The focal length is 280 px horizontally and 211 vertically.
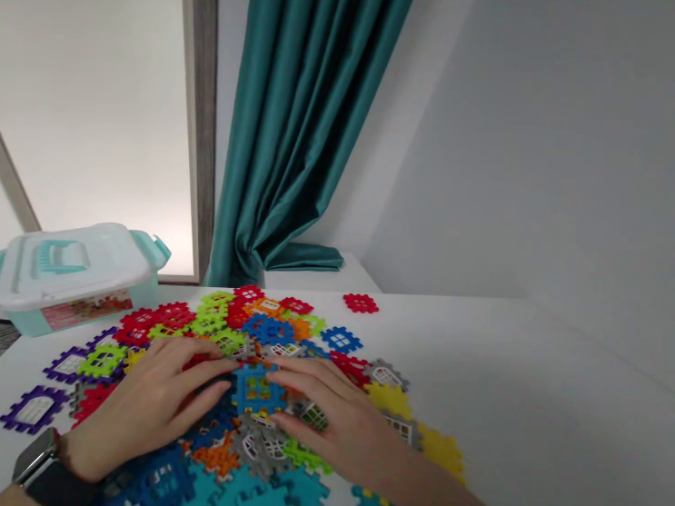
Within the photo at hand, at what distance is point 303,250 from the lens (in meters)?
1.216

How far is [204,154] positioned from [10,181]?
861mm

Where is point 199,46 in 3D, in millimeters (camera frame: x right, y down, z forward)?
(-358, -760, 634)

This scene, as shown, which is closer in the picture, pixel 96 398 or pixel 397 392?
pixel 96 398

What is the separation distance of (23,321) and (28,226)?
1160mm

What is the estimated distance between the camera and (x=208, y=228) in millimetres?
1061

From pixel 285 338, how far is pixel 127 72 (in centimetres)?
115.2

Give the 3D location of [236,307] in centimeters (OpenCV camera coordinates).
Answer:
(-17.3, 12.9, 48.5)

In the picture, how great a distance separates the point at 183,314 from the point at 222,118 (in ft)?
2.678

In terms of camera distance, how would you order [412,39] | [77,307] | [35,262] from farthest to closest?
[412,39]
[77,307]
[35,262]

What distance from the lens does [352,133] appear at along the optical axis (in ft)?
2.640

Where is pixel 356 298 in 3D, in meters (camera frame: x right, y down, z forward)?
(0.029, 0.115, 0.600)

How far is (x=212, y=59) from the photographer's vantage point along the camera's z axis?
0.661 meters

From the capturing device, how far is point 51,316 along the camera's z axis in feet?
1.048

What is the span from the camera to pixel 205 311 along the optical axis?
450 millimetres

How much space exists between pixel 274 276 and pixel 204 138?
67.6 centimetres

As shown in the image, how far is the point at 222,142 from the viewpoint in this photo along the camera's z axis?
2.796 feet

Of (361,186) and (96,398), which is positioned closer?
(96,398)

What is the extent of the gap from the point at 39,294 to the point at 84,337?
138mm

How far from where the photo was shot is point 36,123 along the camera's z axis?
67.8 cm

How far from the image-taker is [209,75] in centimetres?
68.9

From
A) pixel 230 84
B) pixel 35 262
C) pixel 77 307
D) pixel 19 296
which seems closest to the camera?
pixel 19 296

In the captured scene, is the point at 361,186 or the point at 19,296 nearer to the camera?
the point at 19,296
